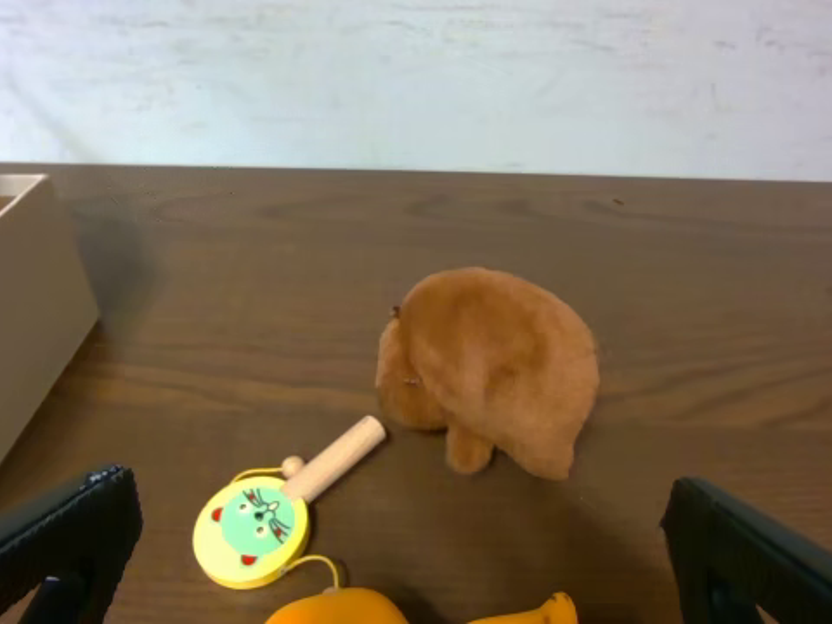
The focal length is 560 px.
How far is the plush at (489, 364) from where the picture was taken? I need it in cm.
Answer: around 24.6 cm
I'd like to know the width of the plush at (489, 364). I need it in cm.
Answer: around 10.5 cm
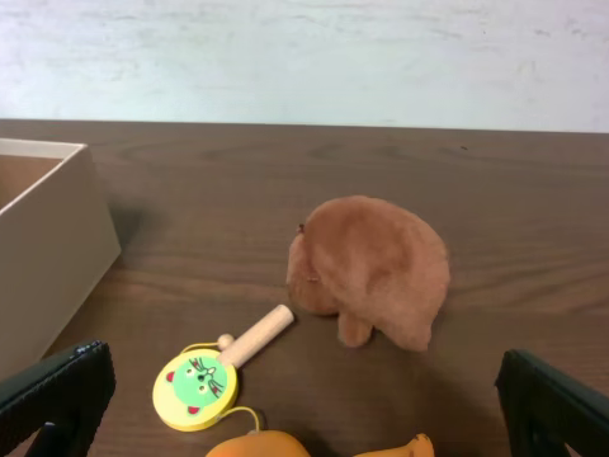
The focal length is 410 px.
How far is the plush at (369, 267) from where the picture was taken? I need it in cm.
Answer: around 24.6 cm
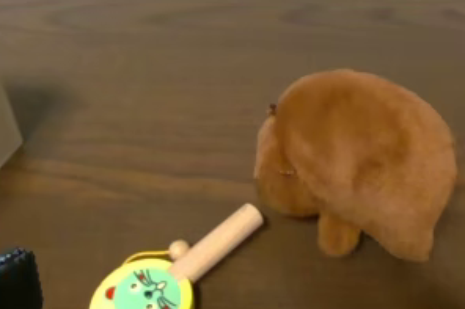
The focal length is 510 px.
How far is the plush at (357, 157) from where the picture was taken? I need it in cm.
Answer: around 24.5 cm
